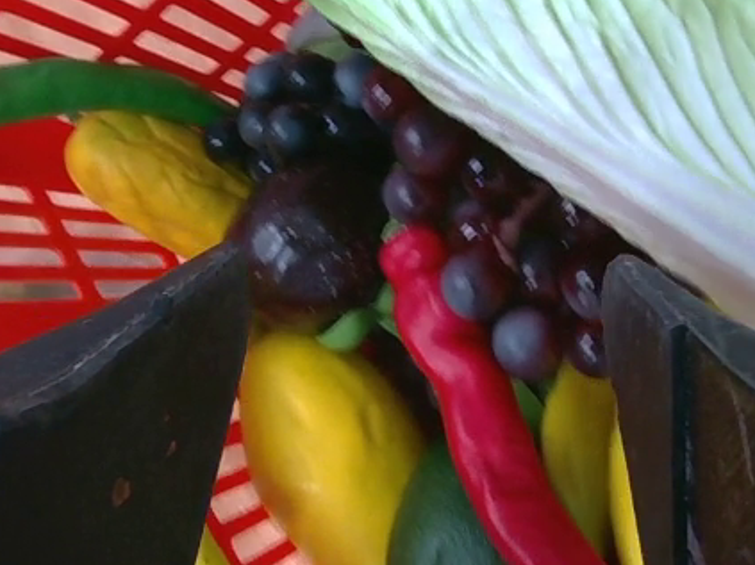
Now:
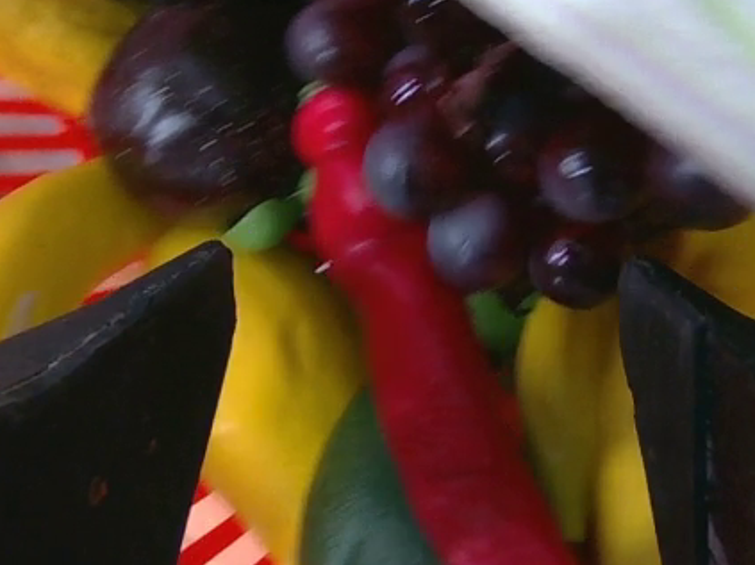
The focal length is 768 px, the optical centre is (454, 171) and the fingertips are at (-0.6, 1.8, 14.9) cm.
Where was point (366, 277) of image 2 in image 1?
[441, 363]
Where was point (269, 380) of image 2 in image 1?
[351, 449]
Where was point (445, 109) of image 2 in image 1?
[498, 246]
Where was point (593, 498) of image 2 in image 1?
[611, 531]
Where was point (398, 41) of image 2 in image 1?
[461, 198]
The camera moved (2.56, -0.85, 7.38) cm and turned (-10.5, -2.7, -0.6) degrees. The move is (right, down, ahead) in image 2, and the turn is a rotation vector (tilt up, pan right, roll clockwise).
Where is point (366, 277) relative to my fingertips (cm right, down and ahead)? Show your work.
Match in image 1: (441, 363)
Lens distortion: small
Without the rotation = (441, 363) rotated by (10.5, 2.7, 0.6) degrees = (476, 219)
Disparity in x = 476 - 366 = 110 px
Pixels from centre = 476 - 454 = 22 px
Depth = (focal length * move right - pixels from centre * move ahead) / disparity = (768 * 2.56 - 22 * 7.38) / 110 = (1966.08 - 162.36) / 110 = 1803.72 / 110 = 16.4 cm
Right of the camera = (x - centre x) * depth / focal length = (366 - 454) * 16.4 / 768 = -1.9 cm
Down from the camera = (y - centre y) * depth / focal length = (277 - 171) * 16.4 / 768 = 2.3 cm
From the fingertips = (right, down, depth) - fingertips = (-1.9, 2.3, 16.4) - (-0.6, 1.8, 14.9) = (-1.3, 0.5, 1.5) cm
Is that point where the fingertips would close? maybe
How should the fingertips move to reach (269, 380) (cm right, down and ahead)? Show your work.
Match in image 1: (351, 449)
Lens distortion: small
Without the rotation = (351, 449) rotated by (10.5, 2.7, 0.6) degrees = (390, 296)
Disparity in x = 390 - 269 = 121 px
Pixels from centre = 390 - 454 = -64 px
Depth = (focal length * move right - pixels from centre * move ahead) / disparity = (768 * 2.56 - (-64) * 7.38) / 121 = (1966.08 - (-472.32)) / 121 = 2438.4 / 121 = 20.2 cm
Right of the camera = (x - centre x) * depth / focal length = (269 - 454) * 20.2 / 768 = -4.9 cm
Down from the camera = (y - centre y) * depth / focal length = (380 - 171) * 20.2 / 768 = 5.5 cm
From the fingertips = (right, down, depth) - fingertips = (-4.9, 5.5, 20.2) - (-0.6, 1.8, 14.9) = (-4.3, 3.7, 5.3) cm
Is that point where the fingertips would close? no
